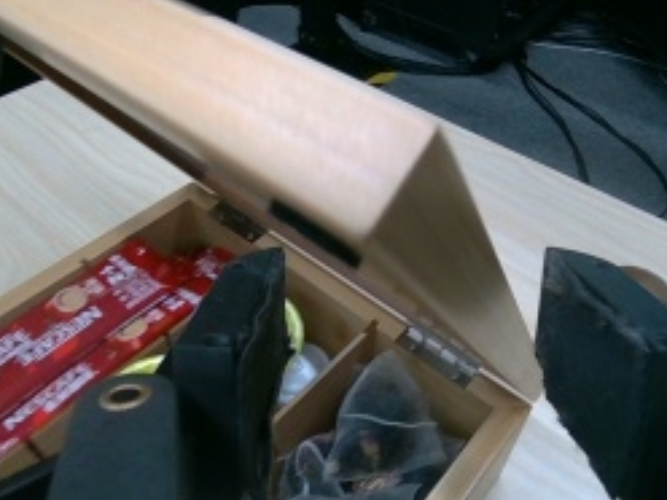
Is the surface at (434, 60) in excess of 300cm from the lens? no
